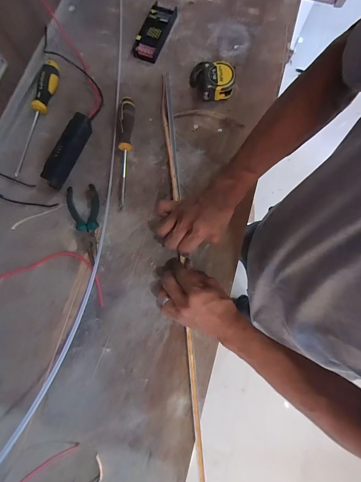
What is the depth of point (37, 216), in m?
0.449
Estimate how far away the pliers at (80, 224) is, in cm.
43.4
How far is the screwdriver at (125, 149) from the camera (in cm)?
45.5
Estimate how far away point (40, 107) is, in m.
0.458
